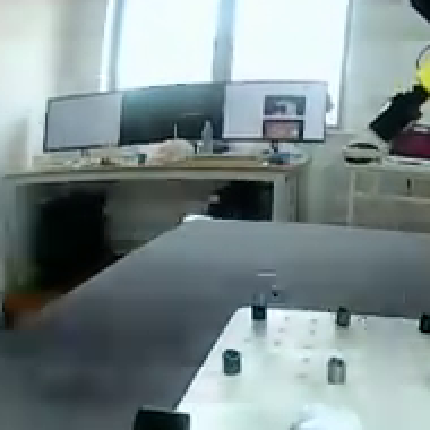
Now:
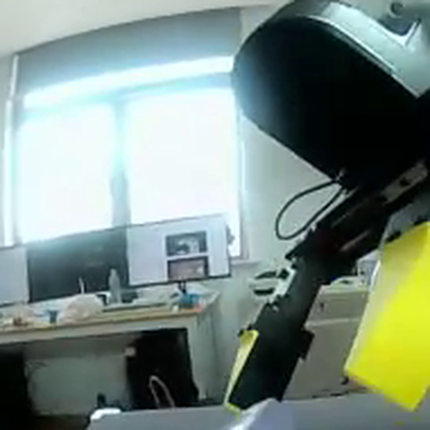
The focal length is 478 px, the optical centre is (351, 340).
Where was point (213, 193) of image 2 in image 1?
[317, 63]
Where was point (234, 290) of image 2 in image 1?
[325, 156]
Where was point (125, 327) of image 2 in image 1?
[213, 174]
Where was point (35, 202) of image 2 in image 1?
[134, 55]
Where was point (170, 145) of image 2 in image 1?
[280, 13]
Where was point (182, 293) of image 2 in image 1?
[273, 150]
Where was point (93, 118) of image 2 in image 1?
out of view
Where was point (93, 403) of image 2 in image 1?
hidden
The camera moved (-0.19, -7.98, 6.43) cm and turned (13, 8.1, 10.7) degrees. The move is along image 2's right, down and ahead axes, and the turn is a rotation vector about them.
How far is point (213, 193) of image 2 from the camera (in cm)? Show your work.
In image 1: (317, 63)
Lens distortion: too large to triangulate
Estimated depth ≈ 263.7 cm
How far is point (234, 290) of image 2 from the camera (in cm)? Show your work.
In image 1: (325, 156)
Lens distortion: too large to triangulate
Estimated depth ≈ 263.1 cm
